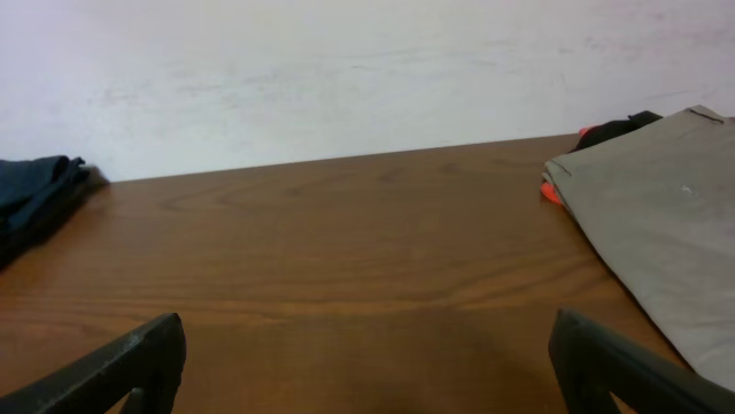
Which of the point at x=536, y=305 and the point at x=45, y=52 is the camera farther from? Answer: Farther: the point at x=45, y=52
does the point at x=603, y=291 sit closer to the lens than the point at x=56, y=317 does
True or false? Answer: true
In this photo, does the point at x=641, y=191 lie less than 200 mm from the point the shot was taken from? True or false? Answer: false
